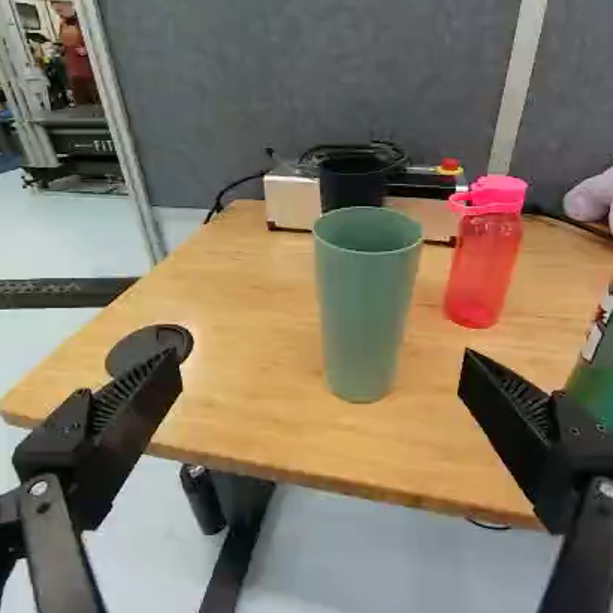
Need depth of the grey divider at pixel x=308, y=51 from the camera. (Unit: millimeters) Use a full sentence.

Seen from the camera, the grey divider at pixel x=308, y=51 lies at a depth of 693 mm.

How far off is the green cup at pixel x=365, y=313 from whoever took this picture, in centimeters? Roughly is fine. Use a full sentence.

The range from the camera to the green cup at pixel x=365, y=313 is 28 cm.

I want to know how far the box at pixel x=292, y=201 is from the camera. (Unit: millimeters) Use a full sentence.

The box at pixel x=292, y=201 is at a depth of 645 mm.

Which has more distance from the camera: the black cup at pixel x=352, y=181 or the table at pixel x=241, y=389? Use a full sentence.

Of the table at pixel x=241, y=389 and the black cup at pixel x=352, y=181, the one with the larger depth is the black cup.

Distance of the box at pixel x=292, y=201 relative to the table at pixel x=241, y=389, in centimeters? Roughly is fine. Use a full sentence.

Going straight from the table at pixel x=241, y=389 to the box at pixel x=292, y=201 covers 38 cm.

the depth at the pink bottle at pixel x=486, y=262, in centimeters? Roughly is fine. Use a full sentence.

The z-distance from the camera to the pink bottle at pixel x=486, y=262 is 39 cm.

